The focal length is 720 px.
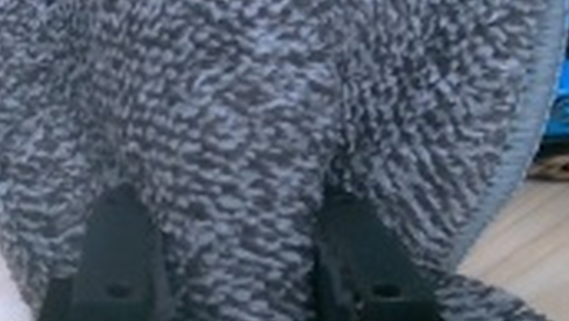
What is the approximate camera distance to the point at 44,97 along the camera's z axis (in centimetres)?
9.4

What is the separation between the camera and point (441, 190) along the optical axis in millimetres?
93

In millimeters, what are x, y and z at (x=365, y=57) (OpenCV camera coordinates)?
(9, -12, 91)

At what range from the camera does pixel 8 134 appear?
93mm

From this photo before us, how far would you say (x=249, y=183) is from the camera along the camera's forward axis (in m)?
0.082

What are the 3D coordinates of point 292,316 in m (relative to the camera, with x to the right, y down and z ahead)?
(0.001, 0.017, 0.081)

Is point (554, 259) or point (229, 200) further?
point (554, 259)

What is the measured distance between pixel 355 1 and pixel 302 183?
24mm

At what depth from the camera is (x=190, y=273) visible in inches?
3.17

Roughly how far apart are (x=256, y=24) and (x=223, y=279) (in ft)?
0.100

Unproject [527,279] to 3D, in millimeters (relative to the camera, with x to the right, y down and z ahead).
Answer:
(43, 22, 138)

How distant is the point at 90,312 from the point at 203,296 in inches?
0.61

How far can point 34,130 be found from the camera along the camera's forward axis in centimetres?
9.3

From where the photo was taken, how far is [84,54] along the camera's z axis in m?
0.093

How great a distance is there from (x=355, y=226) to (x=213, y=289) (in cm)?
1.7

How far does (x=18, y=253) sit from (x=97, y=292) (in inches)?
1.08

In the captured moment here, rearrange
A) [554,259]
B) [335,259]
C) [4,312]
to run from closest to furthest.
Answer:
1. [335,259]
2. [4,312]
3. [554,259]

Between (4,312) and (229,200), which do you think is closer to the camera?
(229,200)

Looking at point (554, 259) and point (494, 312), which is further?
point (554, 259)

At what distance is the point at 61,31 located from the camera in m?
0.094

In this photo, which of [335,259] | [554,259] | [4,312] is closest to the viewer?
[335,259]

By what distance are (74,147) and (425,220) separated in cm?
4.6

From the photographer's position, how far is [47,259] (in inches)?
3.57
